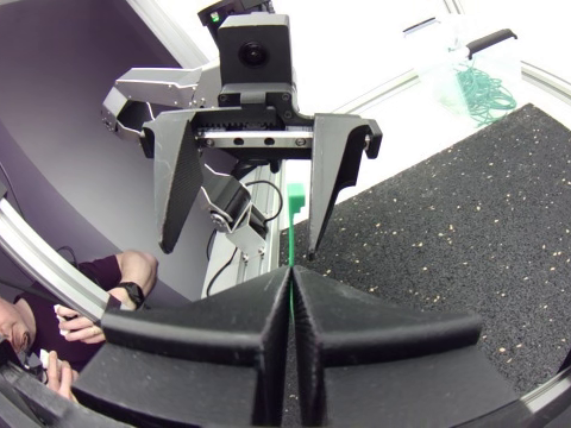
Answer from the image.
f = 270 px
From the camera's viewpoint, the closer of the spot at pixel 332,55 and the spot at pixel 218,178 is the spot at pixel 218,178.
When the spot at pixel 114,51 and the spot at pixel 358,224 are compared by distance to the camera, the closer is the spot at pixel 358,224.
From the lens, the spot at pixel 397,117 is about 23.4 inches away.
When the spot at pixel 82,193 and the spot at pixel 106,76 are compared by camera distance, the farther is the spot at pixel 106,76.
The distance from the spot at pixel 218,178 to the spot at pixel 358,224 is 10.0 inches.
